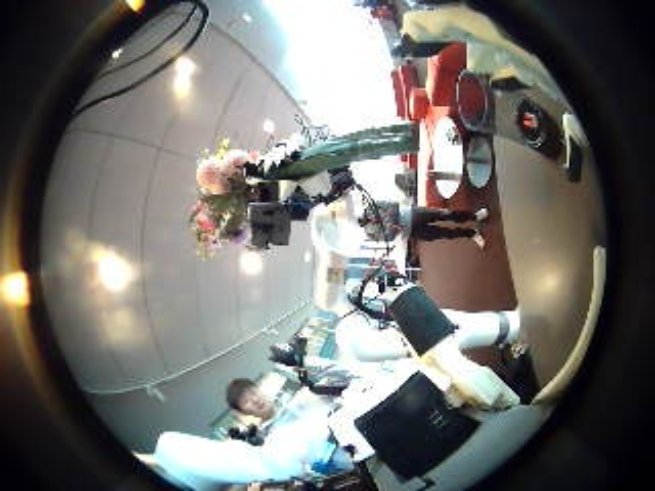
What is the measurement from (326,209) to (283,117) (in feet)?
11.71

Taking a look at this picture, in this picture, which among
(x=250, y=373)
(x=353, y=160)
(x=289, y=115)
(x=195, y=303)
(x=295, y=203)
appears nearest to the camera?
(x=353, y=160)

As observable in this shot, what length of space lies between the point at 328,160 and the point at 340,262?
0.32 metres

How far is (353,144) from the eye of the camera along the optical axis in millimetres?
156

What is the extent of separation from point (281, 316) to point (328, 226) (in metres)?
2.76

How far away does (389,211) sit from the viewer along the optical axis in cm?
141.8

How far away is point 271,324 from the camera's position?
7.897ft

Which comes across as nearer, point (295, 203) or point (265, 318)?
point (295, 203)

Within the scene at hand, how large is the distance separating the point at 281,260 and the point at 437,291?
10.069 feet

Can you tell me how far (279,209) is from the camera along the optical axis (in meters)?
0.22

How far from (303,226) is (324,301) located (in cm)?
313.6

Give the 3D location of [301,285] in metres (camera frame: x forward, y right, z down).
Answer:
(3.491, -0.472, 1.008)

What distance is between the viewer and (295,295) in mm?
3239

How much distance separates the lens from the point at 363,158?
6.51 inches

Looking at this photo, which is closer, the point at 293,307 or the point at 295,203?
the point at 295,203

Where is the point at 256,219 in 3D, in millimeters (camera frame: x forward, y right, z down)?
(221, -98, -33)

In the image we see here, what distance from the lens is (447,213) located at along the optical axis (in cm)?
156.8

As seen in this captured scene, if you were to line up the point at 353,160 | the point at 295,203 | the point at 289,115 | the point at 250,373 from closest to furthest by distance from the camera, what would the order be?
the point at 353,160 < the point at 295,203 < the point at 250,373 < the point at 289,115

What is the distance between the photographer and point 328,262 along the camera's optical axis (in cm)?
45.4

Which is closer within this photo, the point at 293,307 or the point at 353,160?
the point at 353,160

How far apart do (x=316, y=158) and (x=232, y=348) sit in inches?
93.61

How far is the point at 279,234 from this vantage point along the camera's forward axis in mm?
243

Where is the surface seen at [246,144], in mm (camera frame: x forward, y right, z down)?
(1955, -1146, -1478)
